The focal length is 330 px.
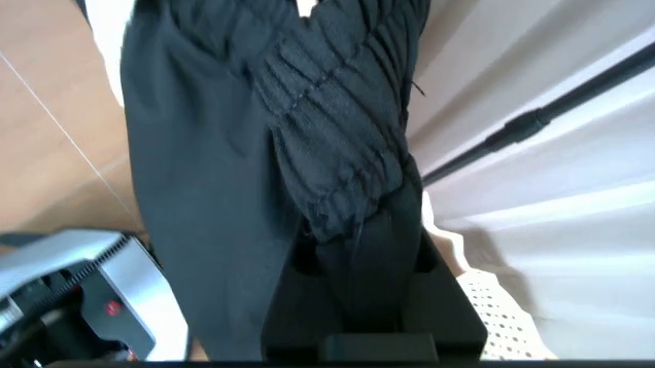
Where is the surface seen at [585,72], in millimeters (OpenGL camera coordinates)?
(428, 186, -539)

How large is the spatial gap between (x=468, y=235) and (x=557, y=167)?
54.1cm

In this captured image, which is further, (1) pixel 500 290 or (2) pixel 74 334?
(1) pixel 500 290

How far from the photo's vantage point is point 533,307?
1187 mm

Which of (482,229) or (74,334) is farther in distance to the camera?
(482,229)

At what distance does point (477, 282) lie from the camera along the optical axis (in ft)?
3.092

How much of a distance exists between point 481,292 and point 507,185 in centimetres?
34.9

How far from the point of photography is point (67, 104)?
107.1cm

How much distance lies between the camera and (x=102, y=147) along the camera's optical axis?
42.06 inches

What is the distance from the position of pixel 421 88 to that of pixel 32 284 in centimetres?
105.9

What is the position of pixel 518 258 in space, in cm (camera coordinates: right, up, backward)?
(62.1, -24.3, -106.0)

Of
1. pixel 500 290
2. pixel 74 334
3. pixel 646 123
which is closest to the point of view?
pixel 646 123

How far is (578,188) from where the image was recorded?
714 mm

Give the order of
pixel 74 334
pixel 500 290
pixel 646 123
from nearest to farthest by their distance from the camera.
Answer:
pixel 646 123 < pixel 74 334 < pixel 500 290

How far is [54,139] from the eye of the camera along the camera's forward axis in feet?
3.360

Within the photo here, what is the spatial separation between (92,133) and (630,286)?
5.225ft

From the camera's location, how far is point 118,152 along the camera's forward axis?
3.554 feet

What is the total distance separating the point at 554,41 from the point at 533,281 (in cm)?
82.9

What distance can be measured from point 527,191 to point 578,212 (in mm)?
114

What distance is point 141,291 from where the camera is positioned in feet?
2.559

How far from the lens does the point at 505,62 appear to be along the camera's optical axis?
0.661 m

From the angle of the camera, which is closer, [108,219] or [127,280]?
[127,280]

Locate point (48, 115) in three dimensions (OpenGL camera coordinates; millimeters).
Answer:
(-895, 220, -1041)
